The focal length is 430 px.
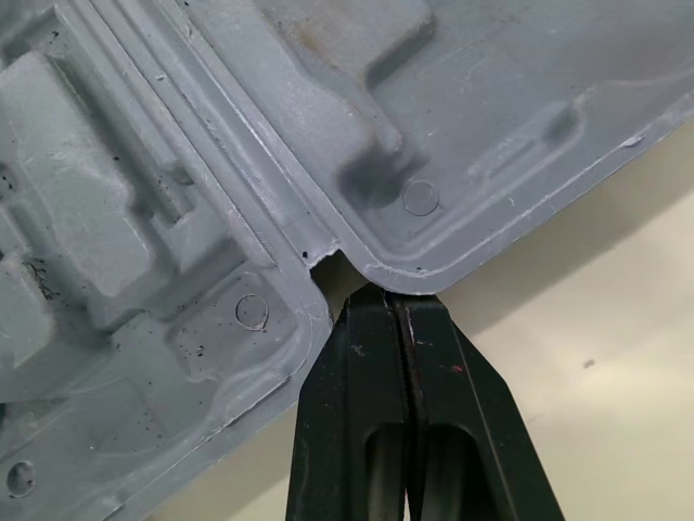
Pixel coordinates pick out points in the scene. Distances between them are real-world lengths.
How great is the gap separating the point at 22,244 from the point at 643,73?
14.7cm

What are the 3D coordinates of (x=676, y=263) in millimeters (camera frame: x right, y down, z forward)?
(70, 0, 90)

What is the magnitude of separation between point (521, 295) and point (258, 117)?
69 millimetres

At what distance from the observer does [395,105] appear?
0.097 metres

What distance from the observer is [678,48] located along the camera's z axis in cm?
8.2

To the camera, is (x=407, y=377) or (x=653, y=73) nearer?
(x=407, y=377)

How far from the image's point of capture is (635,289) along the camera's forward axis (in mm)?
92

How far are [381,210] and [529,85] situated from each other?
0.044 m

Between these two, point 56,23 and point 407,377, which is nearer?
point 407,377

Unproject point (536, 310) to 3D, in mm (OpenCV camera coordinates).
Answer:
(42, 11, 94)

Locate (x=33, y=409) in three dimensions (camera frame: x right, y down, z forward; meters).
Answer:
(-0.083, 0.039, 0.110)

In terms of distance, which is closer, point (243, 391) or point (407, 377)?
point (407, 377)

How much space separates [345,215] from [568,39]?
6.3 cm

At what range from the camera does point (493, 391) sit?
63mm

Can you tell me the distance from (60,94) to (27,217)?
0.031 metres

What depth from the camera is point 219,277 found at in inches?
4.04

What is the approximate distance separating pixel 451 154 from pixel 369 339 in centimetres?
5.0

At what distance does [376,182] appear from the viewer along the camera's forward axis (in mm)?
94

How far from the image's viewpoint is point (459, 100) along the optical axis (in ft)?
0.320

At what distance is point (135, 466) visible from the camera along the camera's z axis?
4.06 inches

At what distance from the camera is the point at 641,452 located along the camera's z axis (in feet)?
0.300
